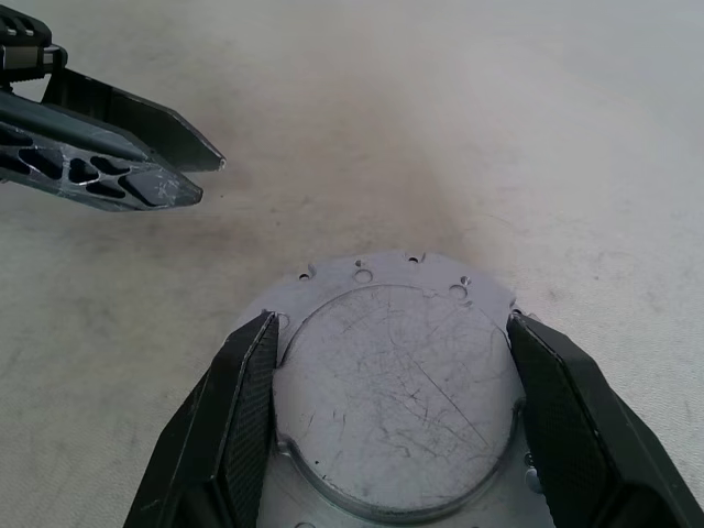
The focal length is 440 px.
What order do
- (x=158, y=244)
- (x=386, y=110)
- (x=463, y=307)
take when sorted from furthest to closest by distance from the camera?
(x=386, y=110) → (x=158, y=244) → (x=463, y=307)

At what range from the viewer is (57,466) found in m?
0.107

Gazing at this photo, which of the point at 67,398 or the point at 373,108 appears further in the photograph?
the point at 373,108

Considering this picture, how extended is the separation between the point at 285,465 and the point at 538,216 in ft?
0.396

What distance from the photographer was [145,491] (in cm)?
6.1

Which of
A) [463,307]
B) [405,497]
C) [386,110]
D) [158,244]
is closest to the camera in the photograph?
[405,497]

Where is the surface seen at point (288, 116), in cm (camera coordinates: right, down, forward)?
(-2.6, -6.8, 19.9)

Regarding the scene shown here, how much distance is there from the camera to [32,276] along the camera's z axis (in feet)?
0.469

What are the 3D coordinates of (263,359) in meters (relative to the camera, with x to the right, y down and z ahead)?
(-0.017, 0.020, 0.091)

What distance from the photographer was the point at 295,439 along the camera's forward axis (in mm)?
88

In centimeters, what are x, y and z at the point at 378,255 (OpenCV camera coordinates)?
(0.9, -0.2, 12.1)

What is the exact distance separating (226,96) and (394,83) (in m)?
0.082

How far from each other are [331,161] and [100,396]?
11.7cm

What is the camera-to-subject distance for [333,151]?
0.183 m

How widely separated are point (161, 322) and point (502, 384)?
0.098 metres

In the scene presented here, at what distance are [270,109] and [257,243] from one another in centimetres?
8.1

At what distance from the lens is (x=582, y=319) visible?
129 millimetres

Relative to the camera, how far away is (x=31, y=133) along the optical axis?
0.367ft

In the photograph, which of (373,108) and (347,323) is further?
(373,108)

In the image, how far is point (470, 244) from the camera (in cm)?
15.0

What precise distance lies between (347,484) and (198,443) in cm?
3.1

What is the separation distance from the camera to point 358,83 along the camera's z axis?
213 mm
